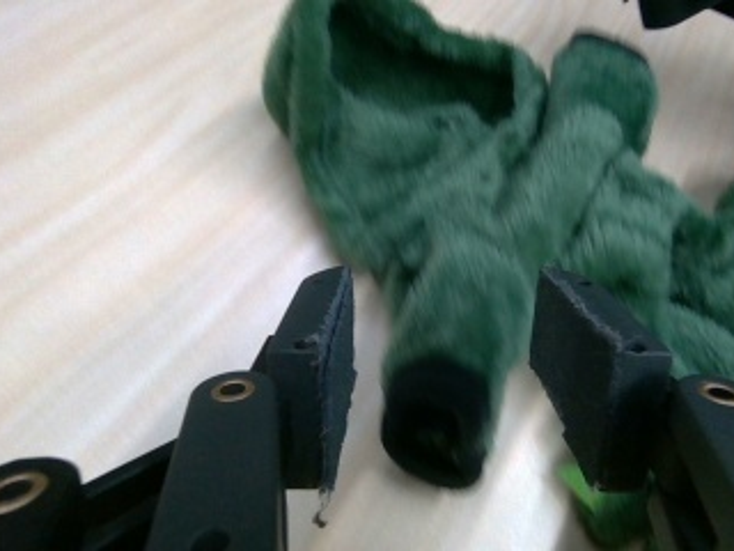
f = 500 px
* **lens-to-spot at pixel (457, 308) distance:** 14cm
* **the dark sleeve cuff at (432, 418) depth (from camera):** 14cm
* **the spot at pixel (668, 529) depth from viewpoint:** 6cm
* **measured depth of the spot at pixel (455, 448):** 14cm
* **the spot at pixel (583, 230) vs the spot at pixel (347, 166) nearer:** the spot at pixel (583, 230)
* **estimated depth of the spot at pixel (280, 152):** 22cm
